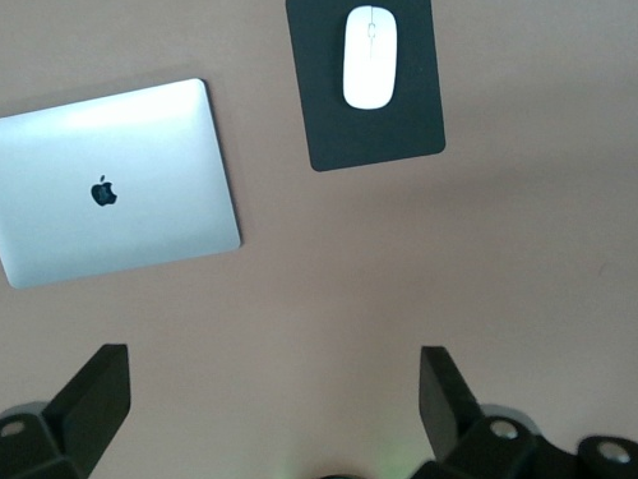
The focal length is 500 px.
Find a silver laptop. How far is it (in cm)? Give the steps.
Pixel: (110, 184)
Endpoints: (82, 102), (116, 270)
Size in the image = √((116 - 82)² + (270 - 102)²) = 171 px
Actual size ≈ 21.1 cm
Distance from the camera = focal length × actual size / size in the image = 500 × 21.1 / 171 = 61.7 cm
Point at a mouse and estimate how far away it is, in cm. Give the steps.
Pixel: (370, 37)
Endpoints: (370, 5), (370, 109)
Size in the image = 109 - 5 = 104 px
Actual size ≈ 11.4 cm
Distance from the camera = focal length × actual size / size in the image = 500 × 11.4 / 104 = 54.8 cm
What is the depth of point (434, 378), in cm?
13.2
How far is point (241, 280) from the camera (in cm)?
63.7
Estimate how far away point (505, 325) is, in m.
0.649
